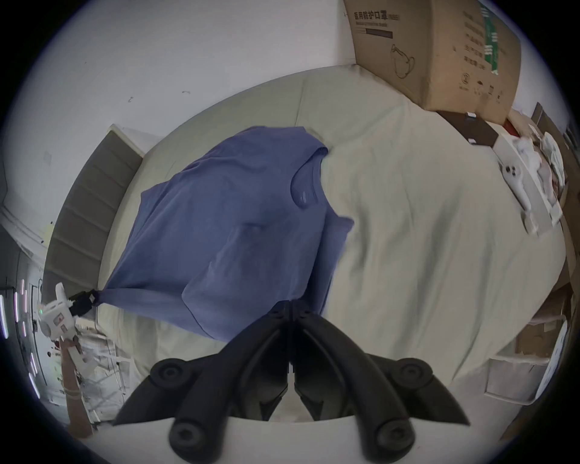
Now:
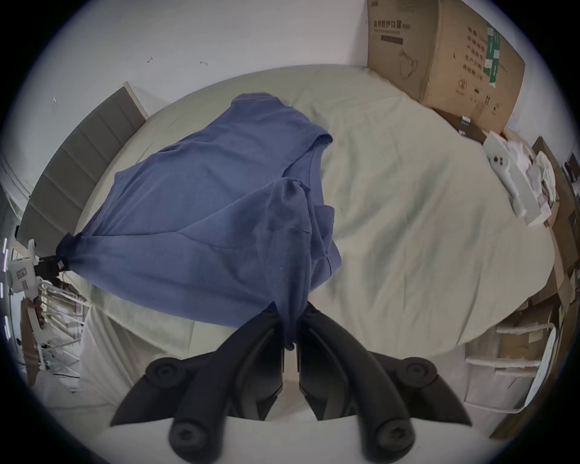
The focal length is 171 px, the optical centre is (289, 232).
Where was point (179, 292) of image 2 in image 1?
hidden
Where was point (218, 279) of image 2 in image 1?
hidden
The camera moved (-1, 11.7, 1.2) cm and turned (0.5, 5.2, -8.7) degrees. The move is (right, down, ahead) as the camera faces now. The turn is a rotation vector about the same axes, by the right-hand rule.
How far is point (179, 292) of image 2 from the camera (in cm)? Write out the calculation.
Match in image 1: hidden, so can't triangulate
Depth ≈ 16.9 cm
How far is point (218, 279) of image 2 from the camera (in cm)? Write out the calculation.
Match in image 1: hidden, so can't triangulate
Depth ≈ 17.1 cm
